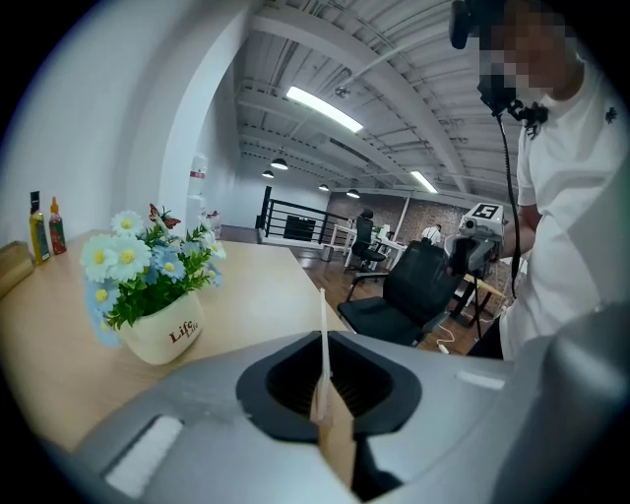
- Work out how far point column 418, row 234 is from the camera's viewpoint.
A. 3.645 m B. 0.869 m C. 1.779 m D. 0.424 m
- A
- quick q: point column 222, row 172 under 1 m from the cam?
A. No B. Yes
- A
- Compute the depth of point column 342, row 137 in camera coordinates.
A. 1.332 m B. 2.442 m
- B
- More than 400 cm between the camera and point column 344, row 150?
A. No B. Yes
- A
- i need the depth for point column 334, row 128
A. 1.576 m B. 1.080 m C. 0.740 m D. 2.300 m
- D
